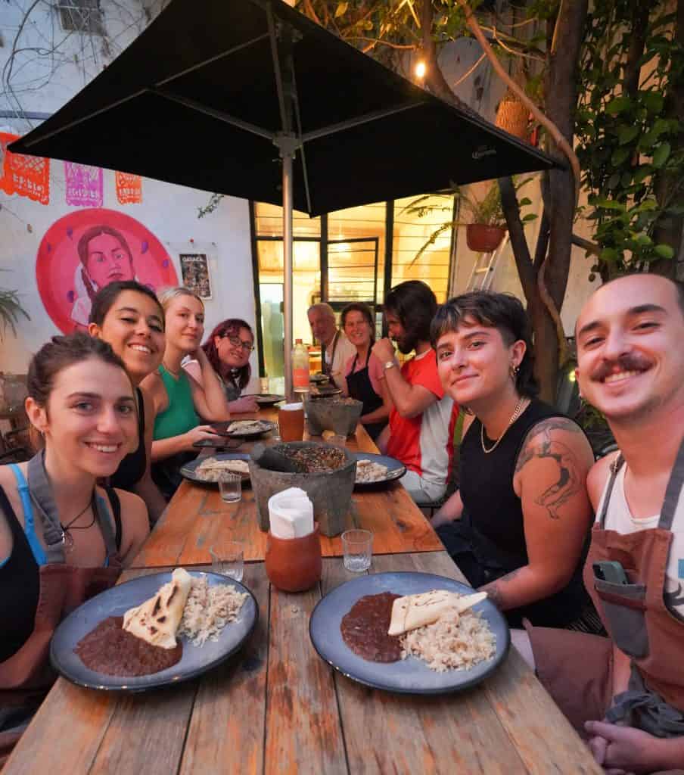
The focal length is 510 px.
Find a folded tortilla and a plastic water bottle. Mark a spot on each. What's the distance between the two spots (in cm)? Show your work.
Folded tortilla: pixel (428, 608), depth ~ 70.7 cm
Plastic water bottle: pixel (300, 367), depth ~ 214.1 cm
Difference in the image plane ~ 49.1 cm
Depth difference = 214.1 - 70.7 = 143.4 cm
Straight-line distance = sqrt(difference in the image plane**2 + depth difference**2) = sqrt(49.1**2 + 143.4**2) = 151.6 cm
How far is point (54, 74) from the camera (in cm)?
288.5
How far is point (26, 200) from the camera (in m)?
2.986
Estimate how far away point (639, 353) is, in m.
0.747
